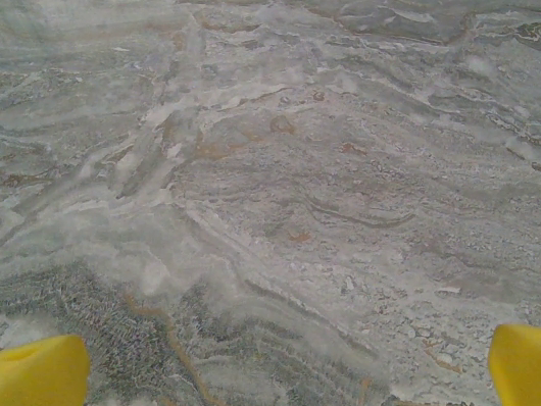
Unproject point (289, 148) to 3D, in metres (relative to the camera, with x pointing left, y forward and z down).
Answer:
(-0.010, 0.217, -0.030)

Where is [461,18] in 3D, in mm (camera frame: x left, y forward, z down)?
(-143, 294, -138)

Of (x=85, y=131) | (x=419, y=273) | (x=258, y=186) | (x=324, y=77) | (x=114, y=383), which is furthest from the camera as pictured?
(x=324, y=77)

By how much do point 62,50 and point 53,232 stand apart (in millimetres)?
159

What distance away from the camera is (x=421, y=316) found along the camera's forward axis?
0.158 meters

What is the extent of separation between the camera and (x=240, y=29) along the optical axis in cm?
29.2

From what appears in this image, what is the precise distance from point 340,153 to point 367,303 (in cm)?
8.4

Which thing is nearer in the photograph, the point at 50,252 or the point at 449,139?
the point at 50,252

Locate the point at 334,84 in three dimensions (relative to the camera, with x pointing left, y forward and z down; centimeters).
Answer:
(-4.0, 25.0, -7.4)

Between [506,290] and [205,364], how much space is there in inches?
4.95

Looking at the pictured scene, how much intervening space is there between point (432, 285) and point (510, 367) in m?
0.082

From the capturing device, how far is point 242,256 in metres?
0.178

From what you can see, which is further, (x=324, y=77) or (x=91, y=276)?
(x=324, y=77)

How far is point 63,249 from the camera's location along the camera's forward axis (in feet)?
0.599

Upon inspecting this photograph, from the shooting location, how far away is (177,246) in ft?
0.596

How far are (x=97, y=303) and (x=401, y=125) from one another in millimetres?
179

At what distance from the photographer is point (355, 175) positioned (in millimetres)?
204

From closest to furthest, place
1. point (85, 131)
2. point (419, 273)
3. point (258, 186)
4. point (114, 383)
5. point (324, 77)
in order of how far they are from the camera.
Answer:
point (114, 383)
point (419, 273)
point (258, 186)
point (85, 131)
point (324, 77)

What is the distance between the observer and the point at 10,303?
16.7 centimetres

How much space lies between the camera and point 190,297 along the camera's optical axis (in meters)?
0.167

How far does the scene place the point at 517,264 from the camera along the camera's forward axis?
170mm

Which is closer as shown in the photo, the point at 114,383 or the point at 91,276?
the point at 114,383

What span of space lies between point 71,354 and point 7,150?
0.587ft
